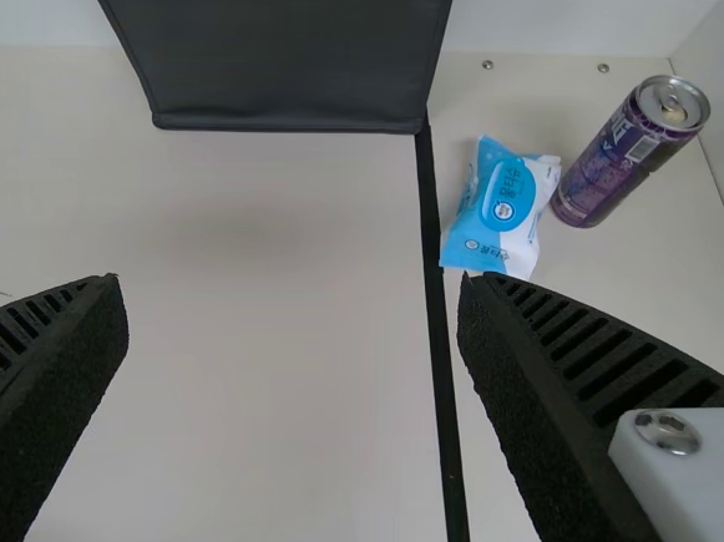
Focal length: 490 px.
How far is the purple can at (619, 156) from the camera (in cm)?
41.0
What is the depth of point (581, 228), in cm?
49.2
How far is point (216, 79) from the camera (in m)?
0.477
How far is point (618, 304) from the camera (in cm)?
45.9
